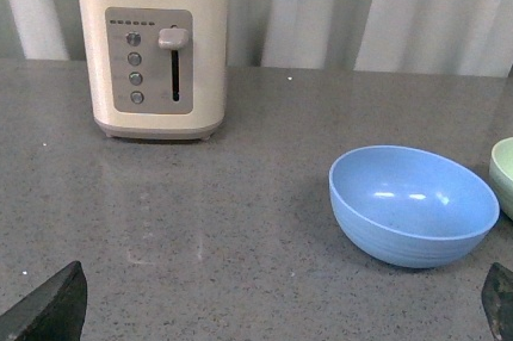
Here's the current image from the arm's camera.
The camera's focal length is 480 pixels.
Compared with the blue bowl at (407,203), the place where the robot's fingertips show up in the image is lower.
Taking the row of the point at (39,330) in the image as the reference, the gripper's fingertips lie above it.
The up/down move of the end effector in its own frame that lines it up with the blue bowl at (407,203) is 0.169 meters down.
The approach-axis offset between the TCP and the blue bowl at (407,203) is 0.292 meters.
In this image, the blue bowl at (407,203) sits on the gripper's right.
